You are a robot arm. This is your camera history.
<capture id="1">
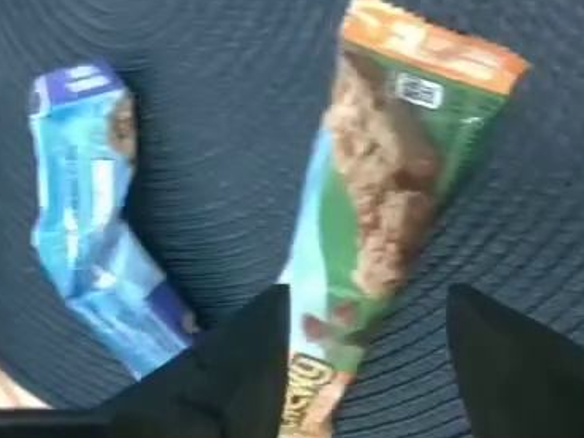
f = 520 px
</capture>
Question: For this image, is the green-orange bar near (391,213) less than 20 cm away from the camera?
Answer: Yep

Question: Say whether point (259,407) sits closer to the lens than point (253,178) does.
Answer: Yep

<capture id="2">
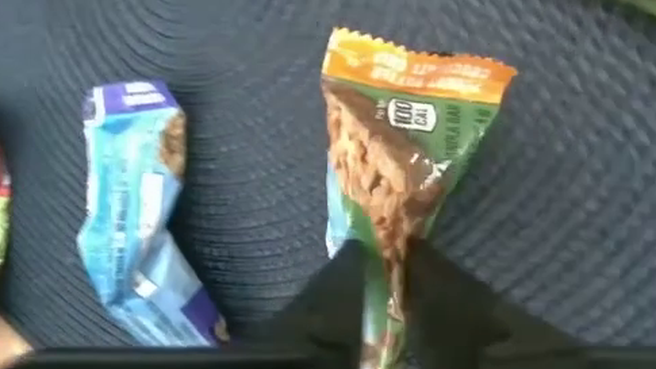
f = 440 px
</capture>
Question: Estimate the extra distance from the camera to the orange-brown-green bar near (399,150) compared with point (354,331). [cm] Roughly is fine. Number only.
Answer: 3

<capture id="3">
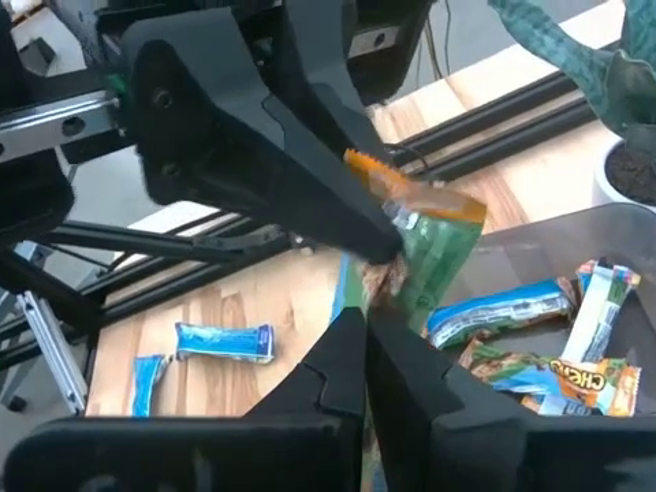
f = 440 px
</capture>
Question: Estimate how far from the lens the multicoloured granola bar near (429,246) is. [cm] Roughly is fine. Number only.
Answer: 11

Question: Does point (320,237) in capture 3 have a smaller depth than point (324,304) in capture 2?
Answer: Nope

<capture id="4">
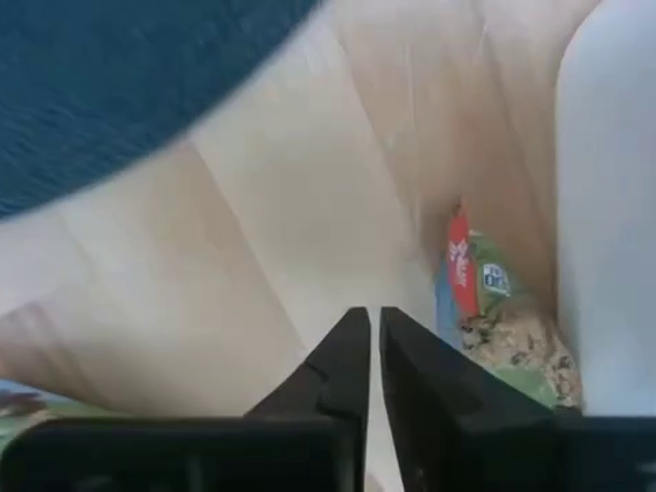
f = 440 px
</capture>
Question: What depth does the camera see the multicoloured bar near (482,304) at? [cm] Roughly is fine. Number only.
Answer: 13

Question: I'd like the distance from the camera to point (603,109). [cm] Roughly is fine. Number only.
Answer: 12

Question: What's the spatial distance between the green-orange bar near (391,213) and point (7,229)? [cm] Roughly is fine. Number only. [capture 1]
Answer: 16

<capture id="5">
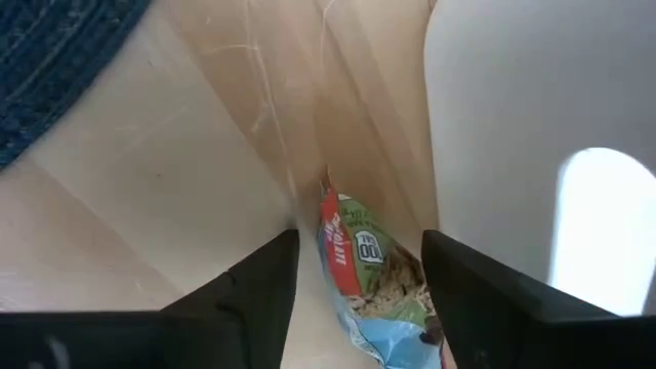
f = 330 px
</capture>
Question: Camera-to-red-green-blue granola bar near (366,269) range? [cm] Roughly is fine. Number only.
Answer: 10

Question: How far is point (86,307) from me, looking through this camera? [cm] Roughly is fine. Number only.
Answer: 10

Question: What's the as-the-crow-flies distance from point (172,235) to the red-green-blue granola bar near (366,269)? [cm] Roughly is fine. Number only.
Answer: 6

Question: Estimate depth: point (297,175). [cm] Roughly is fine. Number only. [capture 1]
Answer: 15

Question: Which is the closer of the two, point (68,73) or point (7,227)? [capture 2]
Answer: point (68,73)

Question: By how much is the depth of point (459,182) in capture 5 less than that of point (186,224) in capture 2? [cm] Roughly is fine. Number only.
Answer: 3

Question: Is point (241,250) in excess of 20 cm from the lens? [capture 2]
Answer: Nope

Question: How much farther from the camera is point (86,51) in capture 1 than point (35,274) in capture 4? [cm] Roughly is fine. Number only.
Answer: 4

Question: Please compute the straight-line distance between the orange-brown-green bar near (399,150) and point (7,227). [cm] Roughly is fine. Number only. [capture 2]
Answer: 19

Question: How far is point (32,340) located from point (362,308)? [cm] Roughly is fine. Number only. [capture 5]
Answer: 8

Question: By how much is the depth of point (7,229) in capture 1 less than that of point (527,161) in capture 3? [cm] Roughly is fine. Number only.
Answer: 26

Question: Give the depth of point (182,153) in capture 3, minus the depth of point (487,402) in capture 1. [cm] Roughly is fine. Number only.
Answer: 4

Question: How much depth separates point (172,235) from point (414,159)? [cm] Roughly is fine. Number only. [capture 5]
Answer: 2

